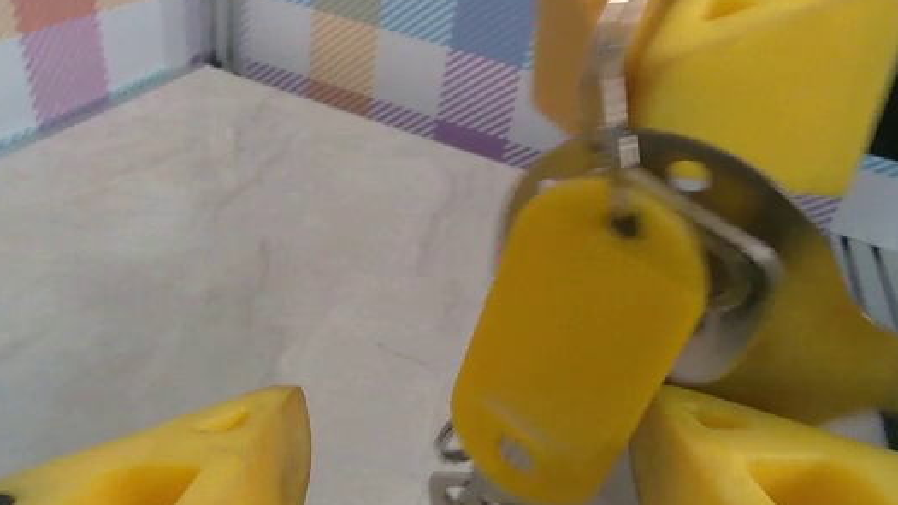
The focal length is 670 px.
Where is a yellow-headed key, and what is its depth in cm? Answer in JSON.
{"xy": [594, 308], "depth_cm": 7.2}
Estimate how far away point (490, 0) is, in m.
0.720
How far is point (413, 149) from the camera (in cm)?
69.6
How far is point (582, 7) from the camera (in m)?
0.083
